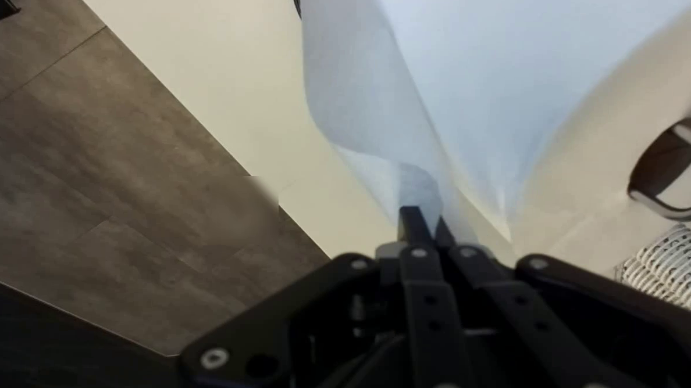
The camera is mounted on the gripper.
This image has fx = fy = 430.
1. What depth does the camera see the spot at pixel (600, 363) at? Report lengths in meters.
Approximately 0.08m.
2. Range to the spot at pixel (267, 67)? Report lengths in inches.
Roughly 17in.
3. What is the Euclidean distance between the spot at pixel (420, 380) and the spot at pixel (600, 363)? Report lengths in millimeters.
Estimated: 33mm.
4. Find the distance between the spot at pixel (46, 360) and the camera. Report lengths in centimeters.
Around 187cm.
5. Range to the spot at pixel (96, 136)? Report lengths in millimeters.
That's 1338mm.
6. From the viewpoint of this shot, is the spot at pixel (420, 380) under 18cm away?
Yes
